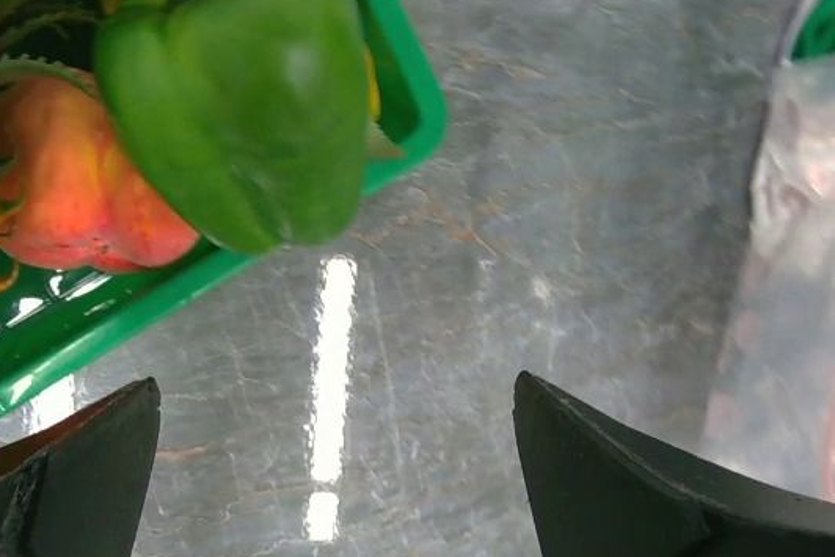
Question: Which way should the end effector shift to line up with the red fruit, left or right? Reply in plain English.
Answer: That's left.

Question: What's the forward offset of the red fruit from the fingertips along the tool axis (centimeters)? Reply in plain English.
Answer: Around 7.0 centimeters forward.

